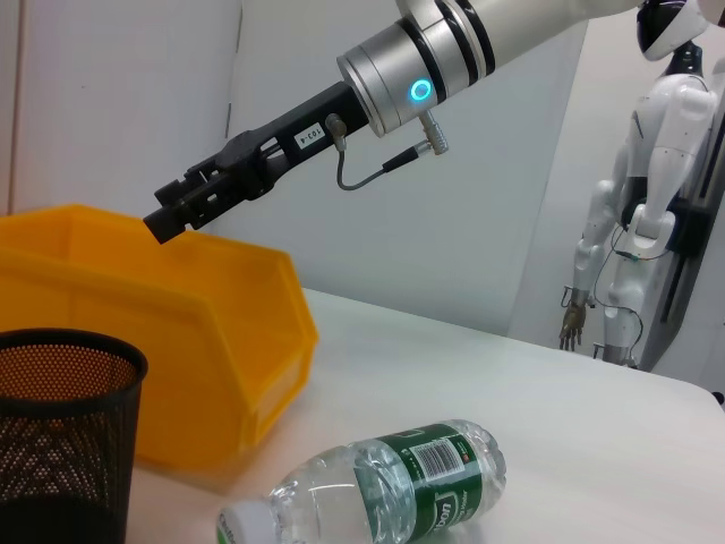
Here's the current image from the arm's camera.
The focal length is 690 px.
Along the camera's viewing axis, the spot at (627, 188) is 2.061 m out.
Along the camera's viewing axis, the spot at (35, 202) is 0.528 m out.
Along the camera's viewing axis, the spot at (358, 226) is 0.859 m out.
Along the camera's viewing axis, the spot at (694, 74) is 1.956 m out.
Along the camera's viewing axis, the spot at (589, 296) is 2.471 m out.
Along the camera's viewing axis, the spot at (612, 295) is 1.909 m out.
